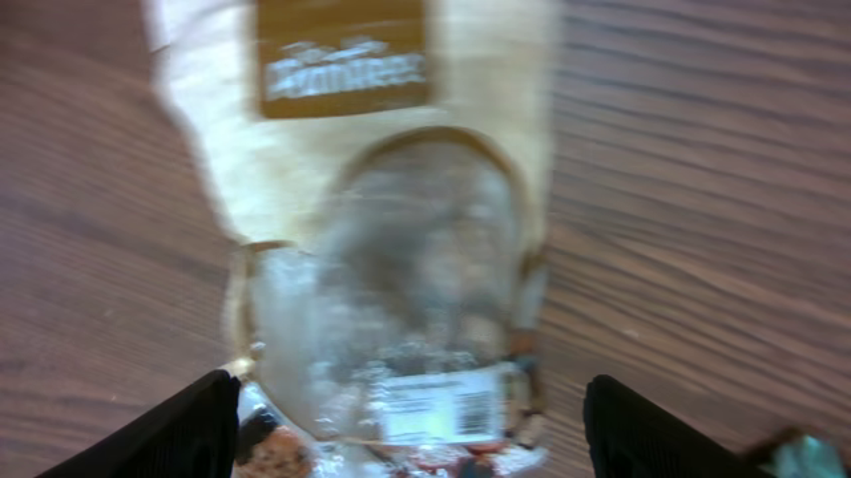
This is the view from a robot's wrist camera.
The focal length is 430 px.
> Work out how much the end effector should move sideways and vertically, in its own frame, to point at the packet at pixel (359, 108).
Move 2 cm left and 5 cm up.
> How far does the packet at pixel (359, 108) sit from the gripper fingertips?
10 cm, roughly.
